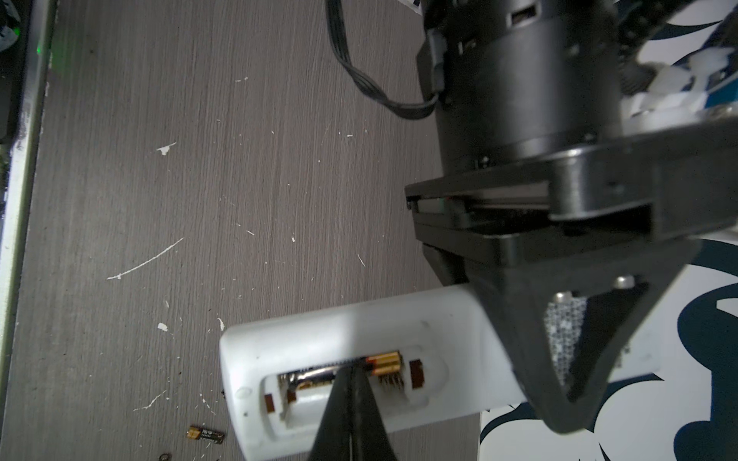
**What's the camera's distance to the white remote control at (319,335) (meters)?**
0.096 meters

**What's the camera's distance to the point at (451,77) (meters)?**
0.091 meters

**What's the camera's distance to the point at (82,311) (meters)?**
0.268 meters

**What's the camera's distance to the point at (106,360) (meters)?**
0.277 meters

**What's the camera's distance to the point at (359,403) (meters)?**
0.073 meters

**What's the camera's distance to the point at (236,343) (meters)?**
0.094 meters

